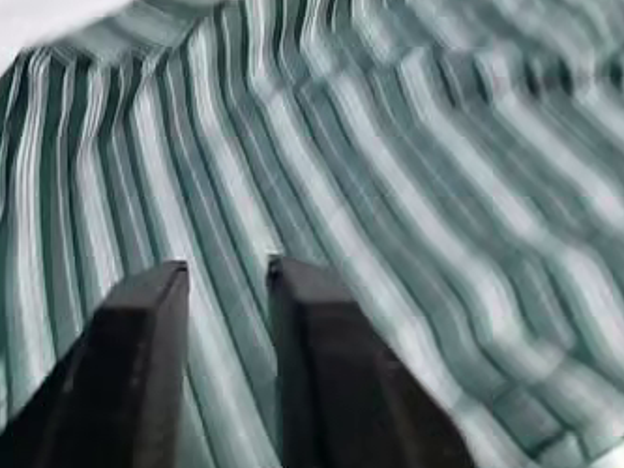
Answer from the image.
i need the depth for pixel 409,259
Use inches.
roughly 10.1 inches
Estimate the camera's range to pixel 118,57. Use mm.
roughly 335 millimeters
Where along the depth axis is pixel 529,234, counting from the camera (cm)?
roughly 25.8 centimeters
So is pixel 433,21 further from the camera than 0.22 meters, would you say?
yes
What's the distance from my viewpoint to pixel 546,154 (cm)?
roughly 27.9 centimeters
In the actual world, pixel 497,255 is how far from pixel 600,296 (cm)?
roughly 4.0 centimeters
